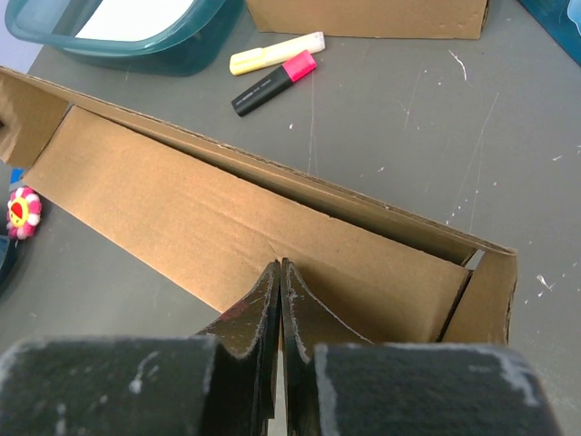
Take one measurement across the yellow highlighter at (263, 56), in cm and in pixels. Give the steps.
True size ~ 11.6 cm
Edges: (230, 66), (323, 39)
Size in the image = sqrt((323 - 230)**2 + (66 - 39)**2) = 97 px
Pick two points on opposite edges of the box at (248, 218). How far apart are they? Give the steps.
True size ~ 6.9 cm
Edges: (215, 308), (269, 162)
Size in the image = sqrt((269 - 215)**2 + (308 - 162)**2) = 156 px
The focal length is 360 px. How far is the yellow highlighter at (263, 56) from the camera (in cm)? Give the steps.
Distance from the camera = focal length * true size / size in the image = 360 * 11.6 / 97 = 43.1 cm
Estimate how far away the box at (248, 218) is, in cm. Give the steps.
Distance from the camera = focal length * true size / size in the image = 360 * 6.9 / 156 = 15.9 cm
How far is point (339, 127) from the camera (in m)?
0.37
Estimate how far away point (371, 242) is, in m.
0.14
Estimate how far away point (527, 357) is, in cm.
26.0
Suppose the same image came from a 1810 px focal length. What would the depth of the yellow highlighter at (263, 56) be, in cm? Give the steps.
Distance from the camera = focal length * true size / size in the image = 1810 * 11.6 / 97 = 216.5 cm
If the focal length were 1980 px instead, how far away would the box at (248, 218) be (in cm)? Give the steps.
Distance from the camera = focal length * true size / size in the image = 1980 * 6.9 / 156 = 87.6 cm
